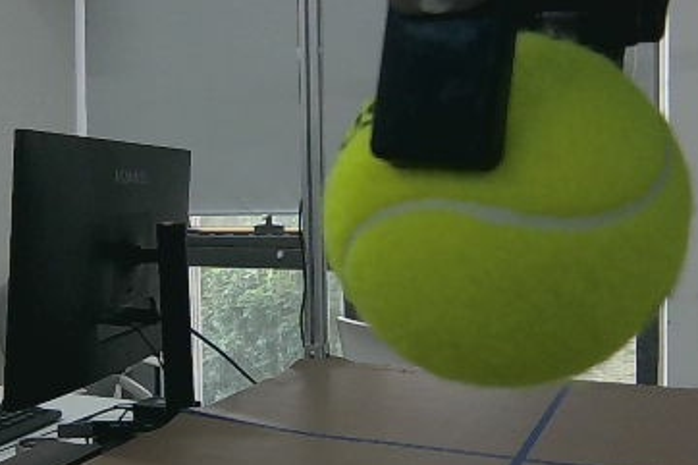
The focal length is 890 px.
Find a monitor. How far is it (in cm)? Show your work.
Pixel: (99, 303)
Edge pixels: (99, 378), (108, 139)
Span in pixels = sqrt((108 - 99)^2 + (378 - 139)^2) = 239 px
Physical span: about 31.2 cm
Depth = focal length * physical span / span in pixels = 890 * 31.2 / 239 = 116.2 cm
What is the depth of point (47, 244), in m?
1.032
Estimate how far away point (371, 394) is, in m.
1.185
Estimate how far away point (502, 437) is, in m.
0.978
